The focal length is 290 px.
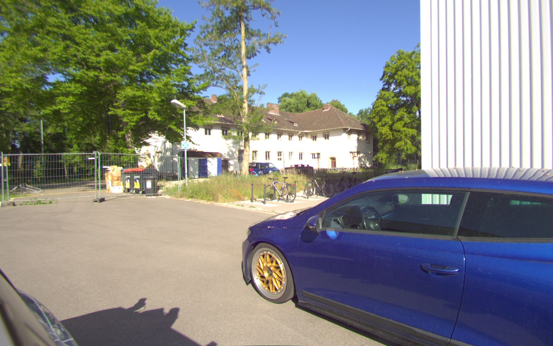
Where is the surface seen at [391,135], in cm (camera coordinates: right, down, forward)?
(1742, -514, 4207)

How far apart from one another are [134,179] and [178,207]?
18.3 feet

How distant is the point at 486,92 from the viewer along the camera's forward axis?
5.53m

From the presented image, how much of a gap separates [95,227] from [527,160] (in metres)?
9.49

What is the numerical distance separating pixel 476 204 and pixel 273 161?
45.8 m

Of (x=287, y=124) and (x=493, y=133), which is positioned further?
(x=287, y=124)

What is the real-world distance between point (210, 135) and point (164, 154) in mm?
7956

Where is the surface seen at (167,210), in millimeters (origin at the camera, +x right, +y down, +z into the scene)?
(-3905, 1381, 10699)

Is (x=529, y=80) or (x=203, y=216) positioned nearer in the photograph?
(x=529, y=80)

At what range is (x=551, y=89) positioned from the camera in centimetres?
487

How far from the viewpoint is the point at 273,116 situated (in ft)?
178

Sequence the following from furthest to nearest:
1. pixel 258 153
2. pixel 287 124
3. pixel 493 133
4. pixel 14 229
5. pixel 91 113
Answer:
pixel 287 124, pixel 258 153, pixel 91 113, pixel 14 229, pixel 493 133

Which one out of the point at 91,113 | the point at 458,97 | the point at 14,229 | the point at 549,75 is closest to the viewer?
the point at 549,75

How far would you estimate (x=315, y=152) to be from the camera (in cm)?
5201

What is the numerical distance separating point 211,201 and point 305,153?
42643 mm

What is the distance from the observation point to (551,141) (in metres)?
4.88

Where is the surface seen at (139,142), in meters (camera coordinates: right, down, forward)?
(-9.43, -2.05, 20.48)

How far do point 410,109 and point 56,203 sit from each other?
43.9m

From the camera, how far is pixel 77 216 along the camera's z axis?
359 inches

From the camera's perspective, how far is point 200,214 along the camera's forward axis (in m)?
9.63

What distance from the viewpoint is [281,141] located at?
49.2 meters

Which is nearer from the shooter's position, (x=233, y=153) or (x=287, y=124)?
(x=233, y=153)

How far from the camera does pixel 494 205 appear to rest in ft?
6.09
